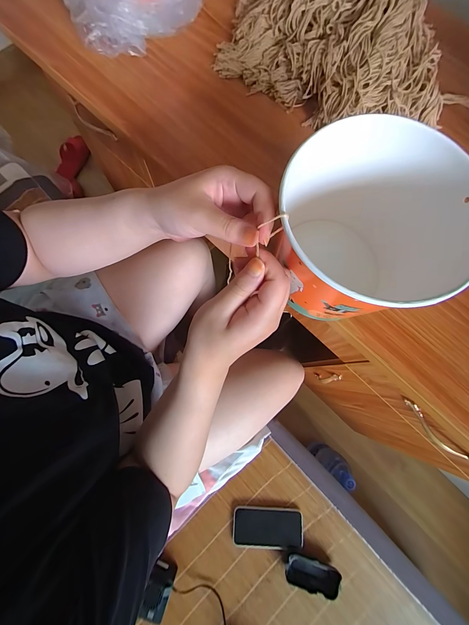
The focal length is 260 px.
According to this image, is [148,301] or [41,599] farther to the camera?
[148,301]

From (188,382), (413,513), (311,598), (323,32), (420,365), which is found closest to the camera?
(188,382)

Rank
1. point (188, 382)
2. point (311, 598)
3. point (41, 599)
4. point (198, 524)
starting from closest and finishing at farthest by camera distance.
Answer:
1. point (41, 599)
2. point (188, 382)
3. point (311, 598)
4. point (198, 524)

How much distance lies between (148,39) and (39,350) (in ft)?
1.55

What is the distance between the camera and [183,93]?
0.39 meters

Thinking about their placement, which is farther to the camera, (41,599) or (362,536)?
(362,536)

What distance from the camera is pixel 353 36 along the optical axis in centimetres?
33.0

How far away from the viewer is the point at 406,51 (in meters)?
0.34

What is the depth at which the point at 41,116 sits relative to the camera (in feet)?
4.39

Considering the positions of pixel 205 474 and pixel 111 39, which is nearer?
pixel 111 39

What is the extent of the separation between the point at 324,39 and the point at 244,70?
11.3 cm

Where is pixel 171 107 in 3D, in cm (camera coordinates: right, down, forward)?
(-9.2, -30.0, 38.3)

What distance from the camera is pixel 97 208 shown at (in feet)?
0.94

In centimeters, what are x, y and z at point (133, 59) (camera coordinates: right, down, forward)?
(-15.2, -38.1, 39.4)

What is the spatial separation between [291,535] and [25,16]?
1047 mm

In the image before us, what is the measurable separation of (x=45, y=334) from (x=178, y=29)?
49.7 cm

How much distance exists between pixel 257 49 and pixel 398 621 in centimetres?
104.3

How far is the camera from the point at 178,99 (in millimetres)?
386

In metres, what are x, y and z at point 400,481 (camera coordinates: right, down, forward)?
(0.622, 0.631, 0.977)

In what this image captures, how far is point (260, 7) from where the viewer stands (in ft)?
1.25

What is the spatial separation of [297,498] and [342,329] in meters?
0.45

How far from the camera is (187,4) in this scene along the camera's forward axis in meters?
0.38

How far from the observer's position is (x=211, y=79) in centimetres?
39.4
